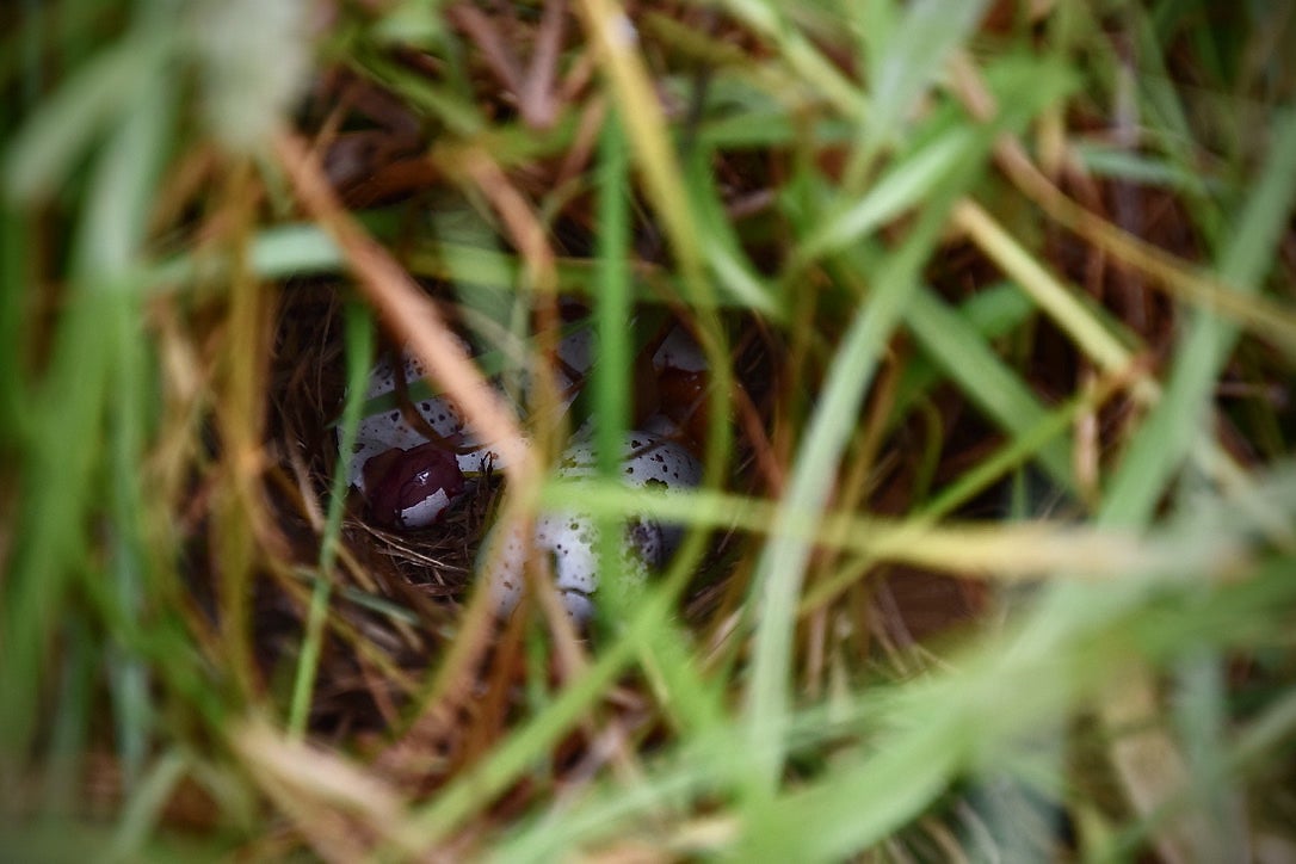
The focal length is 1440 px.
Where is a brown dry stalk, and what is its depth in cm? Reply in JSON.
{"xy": [409, 315], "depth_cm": 12.3}
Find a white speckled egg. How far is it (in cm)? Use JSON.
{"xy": [585, 529], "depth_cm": 18.1}
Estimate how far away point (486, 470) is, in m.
0.204
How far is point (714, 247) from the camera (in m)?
0.129
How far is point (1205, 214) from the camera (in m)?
0.130
